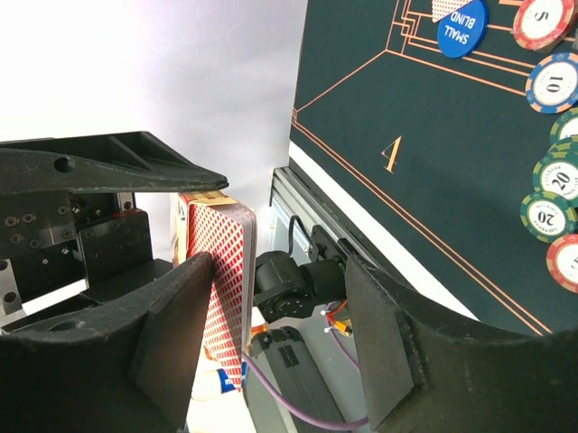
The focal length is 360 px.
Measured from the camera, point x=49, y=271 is 8.4 inches away.
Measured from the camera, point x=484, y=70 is 11.5 inches away.
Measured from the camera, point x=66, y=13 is 18.6 inches away.
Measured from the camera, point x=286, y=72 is 24.4 inches away.
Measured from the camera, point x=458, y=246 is 13.3 inches away.
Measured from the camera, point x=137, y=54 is 20.8 inches away.
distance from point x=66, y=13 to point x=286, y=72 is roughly 13.1 inches
